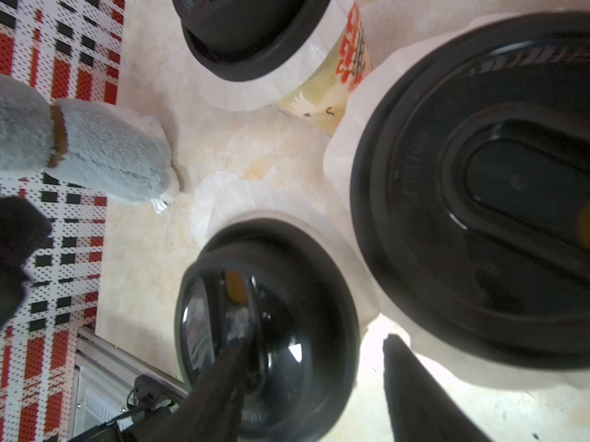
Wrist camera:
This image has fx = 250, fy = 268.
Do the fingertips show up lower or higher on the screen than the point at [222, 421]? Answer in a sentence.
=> The fingertips are higher in the 2D image.
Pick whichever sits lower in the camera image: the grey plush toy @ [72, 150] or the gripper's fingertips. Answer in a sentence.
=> In the camera image, the gripper's fingertips appear lower than the grey plush toy @ [72, 150].
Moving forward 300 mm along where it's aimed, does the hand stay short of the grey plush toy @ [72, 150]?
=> No.
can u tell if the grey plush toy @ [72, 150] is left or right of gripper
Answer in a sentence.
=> In this image, the grey plush toy @ [72, 150] sits on the gripper's left.
